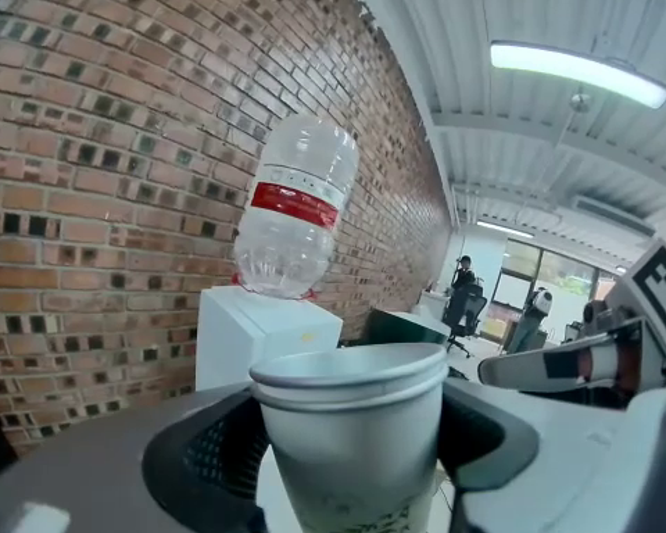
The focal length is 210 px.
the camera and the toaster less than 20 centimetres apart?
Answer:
No toaster in this image
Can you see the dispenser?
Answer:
Yes
